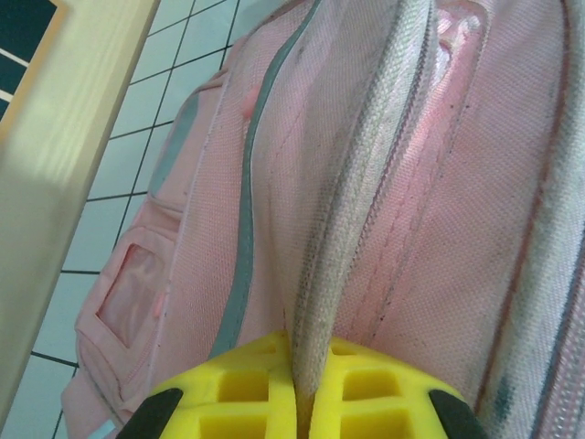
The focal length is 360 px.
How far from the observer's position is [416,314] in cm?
9.0

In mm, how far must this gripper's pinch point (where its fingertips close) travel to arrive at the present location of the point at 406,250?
39

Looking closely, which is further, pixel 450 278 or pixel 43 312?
pixel 43 312

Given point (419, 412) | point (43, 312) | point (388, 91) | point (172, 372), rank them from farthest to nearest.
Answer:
point (43, 312) → point (172, 372) → point (388, 91) → point (419, 412)

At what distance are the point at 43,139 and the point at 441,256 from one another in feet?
1.84

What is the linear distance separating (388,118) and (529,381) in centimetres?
6.3

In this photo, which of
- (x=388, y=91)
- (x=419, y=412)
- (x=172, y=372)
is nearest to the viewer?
(x=419, y=412)

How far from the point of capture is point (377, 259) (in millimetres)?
93

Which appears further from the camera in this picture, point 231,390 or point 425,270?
point 425,270

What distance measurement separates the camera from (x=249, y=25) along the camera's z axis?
456 mm

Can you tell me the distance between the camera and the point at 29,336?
0.45 m

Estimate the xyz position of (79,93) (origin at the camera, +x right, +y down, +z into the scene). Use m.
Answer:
(-0.315, -0.191, 0.535)

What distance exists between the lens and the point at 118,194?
1.513 feet

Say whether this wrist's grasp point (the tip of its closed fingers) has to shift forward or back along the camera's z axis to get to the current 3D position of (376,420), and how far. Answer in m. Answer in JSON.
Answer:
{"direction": "back", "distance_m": 0.035}

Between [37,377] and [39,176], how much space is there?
25.5 centimetres

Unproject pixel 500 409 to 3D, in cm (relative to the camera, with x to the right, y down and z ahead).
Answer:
(4.3, 3.9, 7.4)

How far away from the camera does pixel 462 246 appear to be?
91mm

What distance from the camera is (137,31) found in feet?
2.04

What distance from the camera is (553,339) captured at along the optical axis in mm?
74

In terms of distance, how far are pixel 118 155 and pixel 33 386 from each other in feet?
0.98

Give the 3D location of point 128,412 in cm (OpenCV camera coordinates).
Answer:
(-11.1, 13.0, 24.5)

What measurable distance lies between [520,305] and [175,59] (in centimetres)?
55.2

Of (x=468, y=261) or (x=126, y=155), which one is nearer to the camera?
(x=468, y=261)

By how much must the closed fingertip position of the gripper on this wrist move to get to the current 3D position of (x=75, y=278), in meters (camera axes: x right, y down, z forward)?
(-0.265, 0.035, 0.345)

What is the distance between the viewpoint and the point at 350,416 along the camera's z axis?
58 mm

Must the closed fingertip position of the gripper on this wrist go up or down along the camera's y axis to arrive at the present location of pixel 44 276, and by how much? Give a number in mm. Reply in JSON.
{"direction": "down", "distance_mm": 39}
